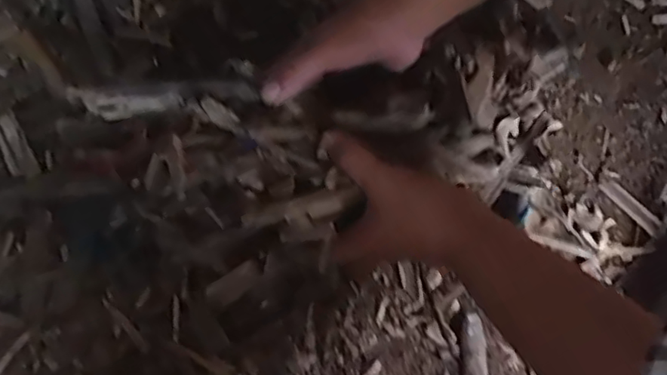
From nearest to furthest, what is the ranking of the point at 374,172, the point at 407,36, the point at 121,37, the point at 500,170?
the point at 374,172 → the point at 407,36 → the point at 500,170 → the point at 121,37

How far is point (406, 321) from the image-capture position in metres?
0.502

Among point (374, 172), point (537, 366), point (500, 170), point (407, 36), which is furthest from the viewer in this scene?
point (500, 170)

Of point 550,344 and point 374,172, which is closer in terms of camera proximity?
point 550,344

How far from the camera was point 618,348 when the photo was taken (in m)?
0.326

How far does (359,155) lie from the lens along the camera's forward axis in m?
0.386

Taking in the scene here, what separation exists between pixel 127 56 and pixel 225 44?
86mm

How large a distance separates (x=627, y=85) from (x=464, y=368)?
0.990ft

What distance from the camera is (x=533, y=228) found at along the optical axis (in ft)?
1.636

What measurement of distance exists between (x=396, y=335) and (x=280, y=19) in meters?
0.314

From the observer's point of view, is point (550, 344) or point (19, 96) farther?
point (19, 96)

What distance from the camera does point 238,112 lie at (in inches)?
16.90

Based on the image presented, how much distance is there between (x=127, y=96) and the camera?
0.425 metres

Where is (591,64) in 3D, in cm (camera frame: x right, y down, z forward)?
(24.4, -11.6, 55.2)

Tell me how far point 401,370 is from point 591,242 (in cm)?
19.9

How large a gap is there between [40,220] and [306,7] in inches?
11.91

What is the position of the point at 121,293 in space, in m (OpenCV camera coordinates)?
(-0.160, 0.080, 0.471)

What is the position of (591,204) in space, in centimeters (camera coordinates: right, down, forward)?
(23.1, 1.6, 52.4)

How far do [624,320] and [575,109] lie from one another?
0.263 meters

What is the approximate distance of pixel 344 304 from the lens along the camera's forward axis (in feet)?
1.645

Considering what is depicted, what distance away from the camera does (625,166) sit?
528 mm

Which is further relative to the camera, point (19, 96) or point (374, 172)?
point (19, 96)

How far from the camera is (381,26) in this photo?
0.416 metres
